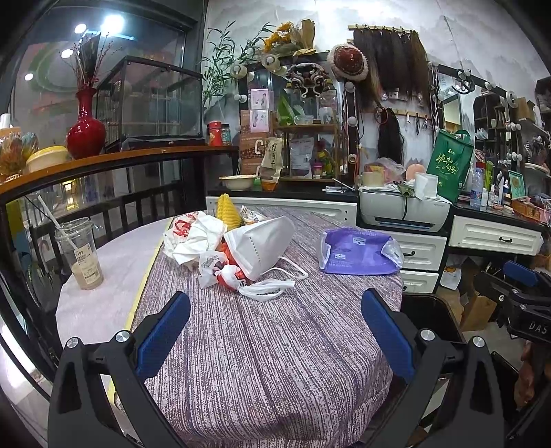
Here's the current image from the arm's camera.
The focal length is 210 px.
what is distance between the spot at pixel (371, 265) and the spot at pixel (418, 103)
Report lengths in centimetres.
roughly 117.2 centimetres
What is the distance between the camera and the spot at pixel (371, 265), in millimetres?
Around 355 millimetres.
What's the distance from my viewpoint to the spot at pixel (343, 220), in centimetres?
It's about 87.7 centimetres away.
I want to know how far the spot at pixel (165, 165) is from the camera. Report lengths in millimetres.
Maybe 1477 millimetres.
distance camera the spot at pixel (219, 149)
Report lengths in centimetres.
Depth: 119.7 centimetres.
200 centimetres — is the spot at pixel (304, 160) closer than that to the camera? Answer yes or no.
Yes
